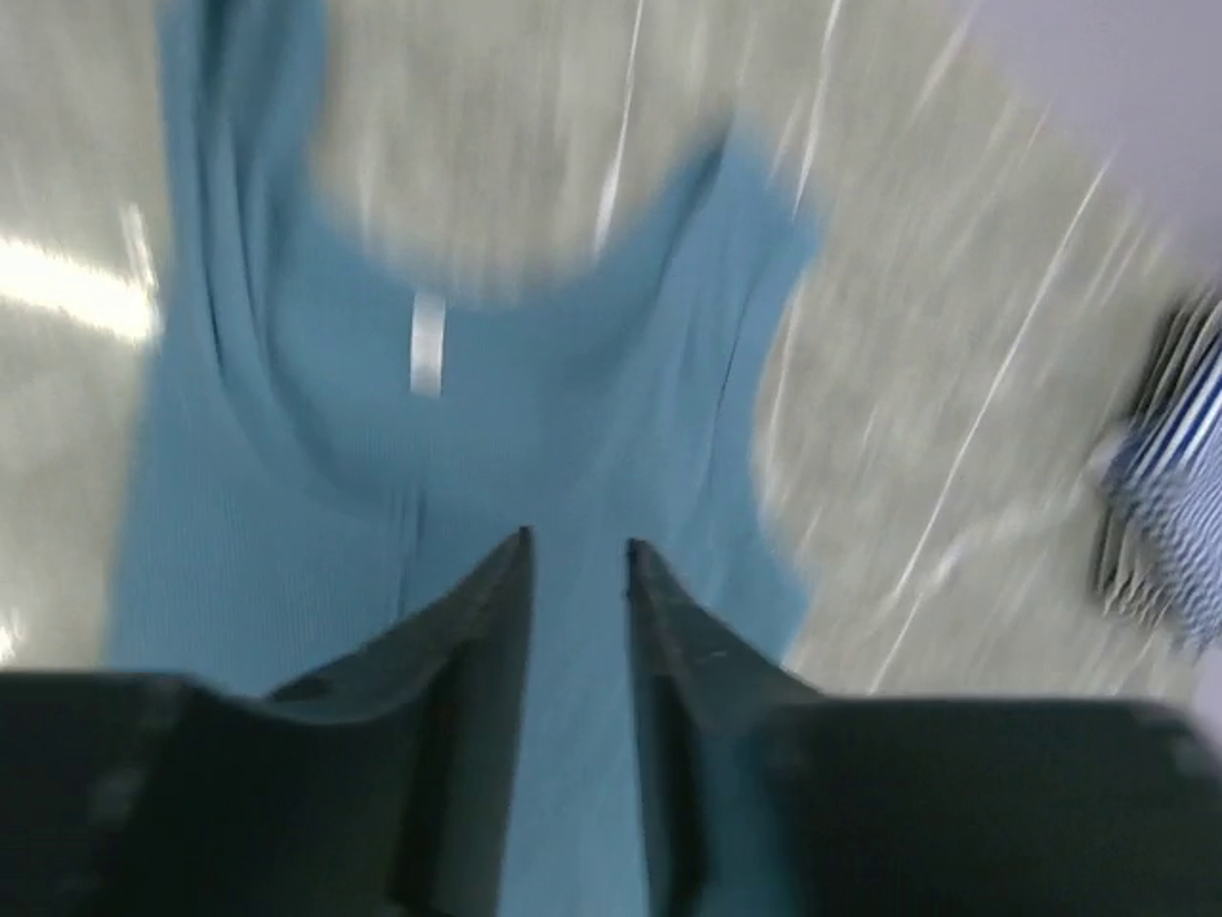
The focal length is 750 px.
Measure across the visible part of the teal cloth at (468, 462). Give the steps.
True size ≈ 24.2 cm
Edges: (142, 434), (751, 488)
Size in pixels = √((751 - 142)² + (488 - 434)²) = 611 px
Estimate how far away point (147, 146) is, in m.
0.219
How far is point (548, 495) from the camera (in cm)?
29.8
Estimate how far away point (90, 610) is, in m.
0.224
